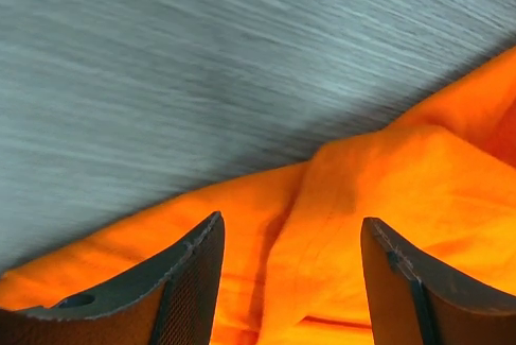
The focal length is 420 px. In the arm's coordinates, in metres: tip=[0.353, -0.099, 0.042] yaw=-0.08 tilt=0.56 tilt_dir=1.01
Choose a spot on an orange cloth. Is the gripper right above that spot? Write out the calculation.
Orange cloth: at (510, 174)
Spot straight below the gripper: (279, 193)
Error right in the picture ≈ 0.086 m
Error up in the picture ≈ 0.011 m
Picture right, in the arm's axes = (cos(yaw), sin(yaw)) = (cos(-0.08), sin(-0.08)) = (0.997, -0.080)
Picture up, in the arm's axes = (-sin(yaw), cos(yaw)) = (0.080, 0.997)
Move = error right × picture right + error up × picture up = 0.086 × (0.997, -0.080) + 0.011 × (0.080, 0.997) = (0.087, 0.004) m
Target = tip + move = (0.353, -0.099) + (0.087, 0.004) = (0.440, -0.095) m
Distance to move = √(0.087² + 0.004²) = 0.087 m
Lined up (within 0.02 m)? 0.087 ≥ 0.02, so no
